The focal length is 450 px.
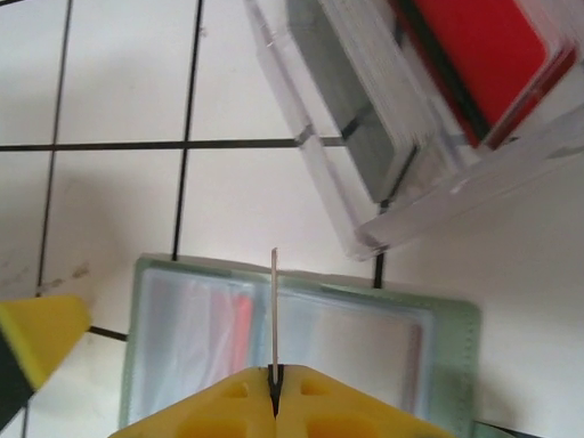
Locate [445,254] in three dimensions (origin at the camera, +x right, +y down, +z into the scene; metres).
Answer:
(0.055, 0.013, 0.166)

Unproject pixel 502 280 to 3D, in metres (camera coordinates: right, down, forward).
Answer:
(0.072, 0.021, 0.157)

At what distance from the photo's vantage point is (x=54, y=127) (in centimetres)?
26.3

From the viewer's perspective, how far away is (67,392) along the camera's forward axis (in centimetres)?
24.0

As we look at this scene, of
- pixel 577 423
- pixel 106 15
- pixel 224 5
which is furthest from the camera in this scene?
pixel 106 15

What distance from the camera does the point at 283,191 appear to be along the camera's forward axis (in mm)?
195

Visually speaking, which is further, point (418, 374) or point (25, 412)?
point (25, 412)

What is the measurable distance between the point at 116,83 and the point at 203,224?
99 millimetres

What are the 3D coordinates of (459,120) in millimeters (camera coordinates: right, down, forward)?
(53, -32, 148)

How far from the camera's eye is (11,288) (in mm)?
268

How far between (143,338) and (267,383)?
158 millimetres

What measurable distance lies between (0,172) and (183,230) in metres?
0.156

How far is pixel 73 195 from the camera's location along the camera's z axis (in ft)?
0.823

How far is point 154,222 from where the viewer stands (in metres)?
0.224

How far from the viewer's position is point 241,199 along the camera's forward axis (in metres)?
0.204

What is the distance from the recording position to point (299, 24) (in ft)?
0.579

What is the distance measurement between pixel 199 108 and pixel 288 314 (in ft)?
0.352

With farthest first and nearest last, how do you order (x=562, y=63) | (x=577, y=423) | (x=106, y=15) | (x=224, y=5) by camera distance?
(x=106, y=15), (x=224, y=5), (x=577, y=423), (x=562, y=63)

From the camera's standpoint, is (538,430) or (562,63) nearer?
(562,63)

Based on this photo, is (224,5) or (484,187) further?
(224,5)

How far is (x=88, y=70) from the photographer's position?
254 millimetres

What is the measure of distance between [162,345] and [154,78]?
13.6 cm

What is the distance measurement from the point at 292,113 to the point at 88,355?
6.59 inches
